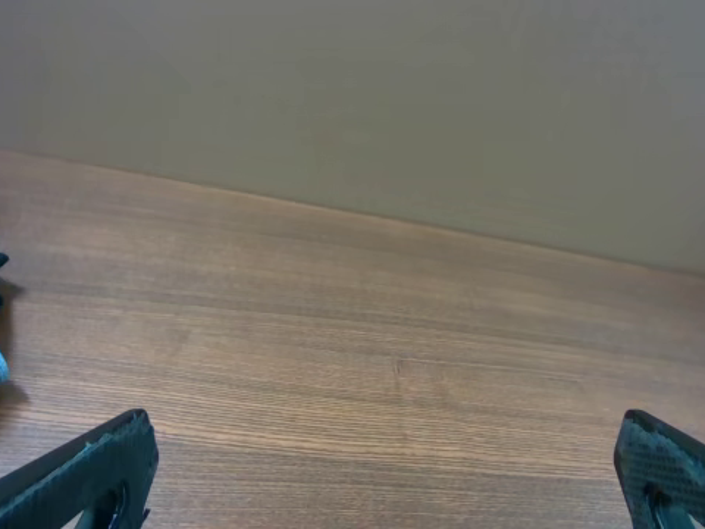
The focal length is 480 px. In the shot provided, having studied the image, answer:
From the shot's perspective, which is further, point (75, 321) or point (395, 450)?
point (75, 321)

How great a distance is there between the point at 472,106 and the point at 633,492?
1.730 ft

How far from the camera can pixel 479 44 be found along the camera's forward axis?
0.515 meters

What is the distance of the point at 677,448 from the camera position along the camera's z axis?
7.2 centimetres

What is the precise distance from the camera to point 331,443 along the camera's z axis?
0.306m

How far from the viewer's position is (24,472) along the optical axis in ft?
0.235

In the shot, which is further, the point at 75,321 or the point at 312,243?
the point at 312,243

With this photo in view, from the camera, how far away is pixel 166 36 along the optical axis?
1.686ft

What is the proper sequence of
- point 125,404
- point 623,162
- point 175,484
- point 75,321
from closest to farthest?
point 175,484, point 125,404, point 75,321, point 623,162

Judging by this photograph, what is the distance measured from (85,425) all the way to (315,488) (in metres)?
0.138

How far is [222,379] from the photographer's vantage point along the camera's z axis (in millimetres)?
336

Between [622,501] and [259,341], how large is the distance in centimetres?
28.2

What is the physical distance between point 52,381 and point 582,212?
60.9 centimetres

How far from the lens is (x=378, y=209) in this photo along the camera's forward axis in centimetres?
62.3

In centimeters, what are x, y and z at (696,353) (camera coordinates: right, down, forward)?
(37.6, 9.7, 48.8)

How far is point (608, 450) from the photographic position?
1.123ft

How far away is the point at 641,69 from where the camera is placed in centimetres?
52.6

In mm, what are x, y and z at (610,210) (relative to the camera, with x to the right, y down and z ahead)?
(353, -74, 625)

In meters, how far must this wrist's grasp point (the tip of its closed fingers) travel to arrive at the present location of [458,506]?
0.226

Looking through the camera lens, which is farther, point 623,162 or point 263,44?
point 623,162

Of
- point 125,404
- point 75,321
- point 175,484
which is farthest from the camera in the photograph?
point 75,321

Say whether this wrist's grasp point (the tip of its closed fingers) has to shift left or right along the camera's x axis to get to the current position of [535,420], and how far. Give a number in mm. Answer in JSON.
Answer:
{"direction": "right", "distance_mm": 134}

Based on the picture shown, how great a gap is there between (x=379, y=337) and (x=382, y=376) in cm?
4.9

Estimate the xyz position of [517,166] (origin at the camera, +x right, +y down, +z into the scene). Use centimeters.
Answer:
(21.0, -12.4, 59.1)

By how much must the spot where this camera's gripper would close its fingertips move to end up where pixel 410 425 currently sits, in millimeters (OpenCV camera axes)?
(34, 79, 236)

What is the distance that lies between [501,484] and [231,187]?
1.503 ft

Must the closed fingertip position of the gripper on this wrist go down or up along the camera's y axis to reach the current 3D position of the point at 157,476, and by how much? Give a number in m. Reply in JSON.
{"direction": "down", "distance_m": 0.082}
